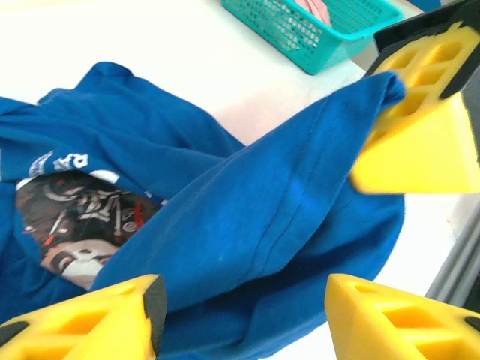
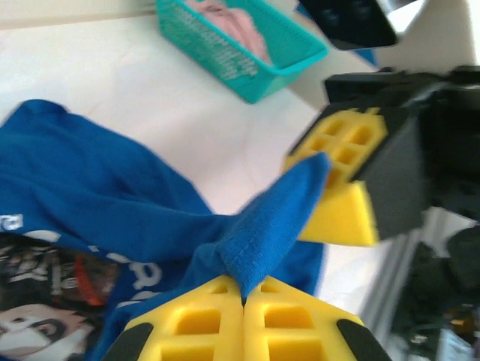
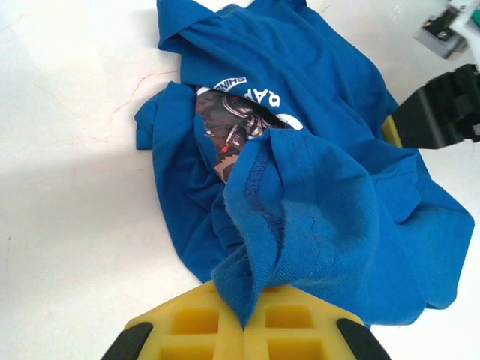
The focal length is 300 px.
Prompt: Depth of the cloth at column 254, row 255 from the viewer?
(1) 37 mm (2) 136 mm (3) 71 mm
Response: (3) 71 mm

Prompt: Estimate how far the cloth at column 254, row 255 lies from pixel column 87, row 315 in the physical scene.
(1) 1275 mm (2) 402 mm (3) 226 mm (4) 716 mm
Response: (3) 226 mm

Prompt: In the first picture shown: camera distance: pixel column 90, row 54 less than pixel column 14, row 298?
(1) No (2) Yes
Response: (1) No

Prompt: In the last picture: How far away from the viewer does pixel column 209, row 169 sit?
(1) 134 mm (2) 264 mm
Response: (2) 264 mm

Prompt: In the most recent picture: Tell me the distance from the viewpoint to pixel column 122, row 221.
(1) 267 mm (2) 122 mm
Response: (1) 267 mm

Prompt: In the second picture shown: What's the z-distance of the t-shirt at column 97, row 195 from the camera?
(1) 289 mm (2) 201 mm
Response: (1) 289 mm

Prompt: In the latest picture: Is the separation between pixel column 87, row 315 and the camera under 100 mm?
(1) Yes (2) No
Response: (2) No

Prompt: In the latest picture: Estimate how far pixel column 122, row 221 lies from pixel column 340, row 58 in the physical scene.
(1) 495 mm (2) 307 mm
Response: (2) 307 mm

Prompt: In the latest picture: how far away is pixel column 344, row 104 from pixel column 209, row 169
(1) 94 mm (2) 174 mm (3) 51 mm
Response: (2) 174 mm

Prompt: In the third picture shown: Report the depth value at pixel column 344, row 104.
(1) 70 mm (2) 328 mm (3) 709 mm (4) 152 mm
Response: (2) 328 mm

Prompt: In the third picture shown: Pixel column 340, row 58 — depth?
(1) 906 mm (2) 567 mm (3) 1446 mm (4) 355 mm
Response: (4) 355 mm

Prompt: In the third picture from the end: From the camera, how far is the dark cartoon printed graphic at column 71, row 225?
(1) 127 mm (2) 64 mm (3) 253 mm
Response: (3) 253 mm

